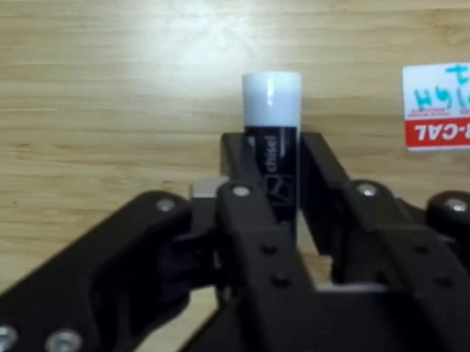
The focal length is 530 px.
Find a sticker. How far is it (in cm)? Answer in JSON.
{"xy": [467, 98], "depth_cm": 22.9}
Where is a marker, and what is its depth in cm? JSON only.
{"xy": [271, 89], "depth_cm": 16.9}
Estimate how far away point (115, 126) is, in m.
0.254
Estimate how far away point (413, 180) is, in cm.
23.6
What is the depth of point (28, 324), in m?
0.085
